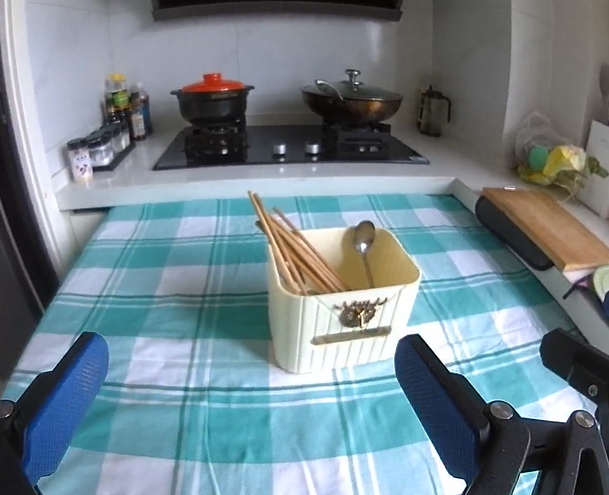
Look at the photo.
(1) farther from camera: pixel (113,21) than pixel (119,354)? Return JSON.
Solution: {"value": true}
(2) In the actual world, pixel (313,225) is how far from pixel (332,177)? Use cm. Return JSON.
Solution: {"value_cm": 15.5}
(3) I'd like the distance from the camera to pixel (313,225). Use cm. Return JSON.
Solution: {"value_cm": 70.5}
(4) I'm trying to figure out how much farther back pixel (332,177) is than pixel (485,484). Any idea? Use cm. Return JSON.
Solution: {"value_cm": 74.1}
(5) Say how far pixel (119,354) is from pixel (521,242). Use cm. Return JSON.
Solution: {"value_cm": 72.4}
